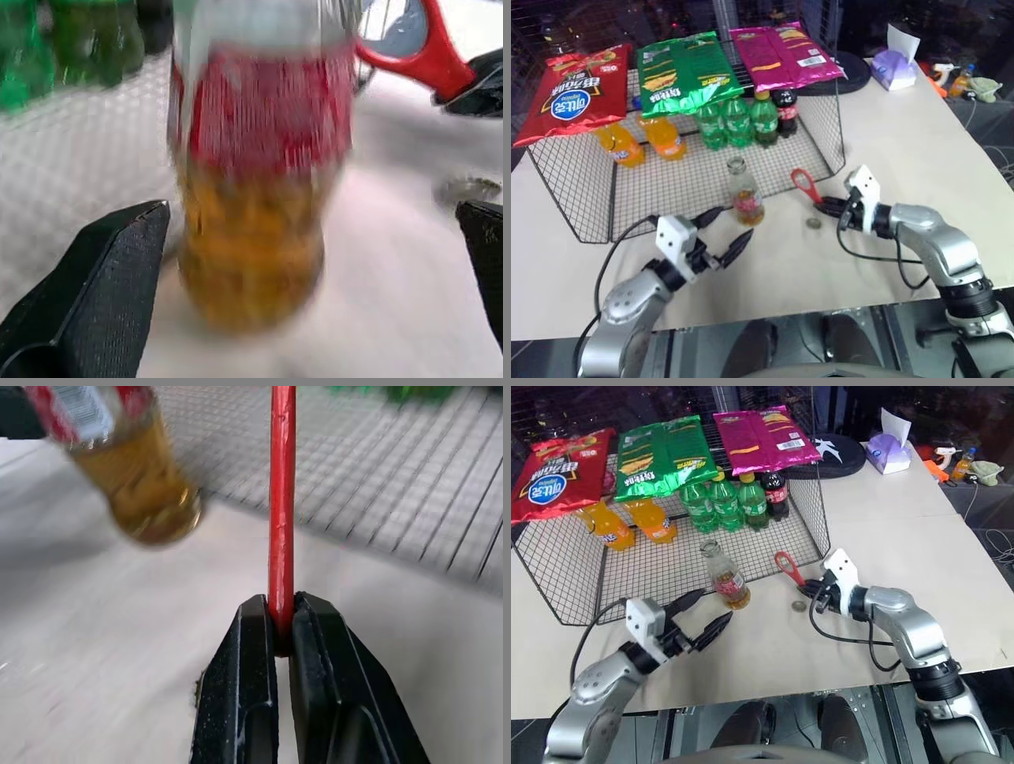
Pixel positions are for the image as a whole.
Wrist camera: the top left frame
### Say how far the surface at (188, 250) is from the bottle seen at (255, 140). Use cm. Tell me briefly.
That's roughly 5.6 centimeters.

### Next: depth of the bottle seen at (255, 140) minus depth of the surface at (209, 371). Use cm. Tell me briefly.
Estimated -3.2 centimeters.

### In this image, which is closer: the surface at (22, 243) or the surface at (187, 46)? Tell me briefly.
Looks like the surface at (187, 46).

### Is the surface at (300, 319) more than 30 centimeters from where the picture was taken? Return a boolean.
False

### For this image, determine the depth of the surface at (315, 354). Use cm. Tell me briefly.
The camera is 15.2 centimeters from the surface at (315, 354).

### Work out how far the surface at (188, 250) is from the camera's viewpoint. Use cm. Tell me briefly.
That's 15.1 centimeters.

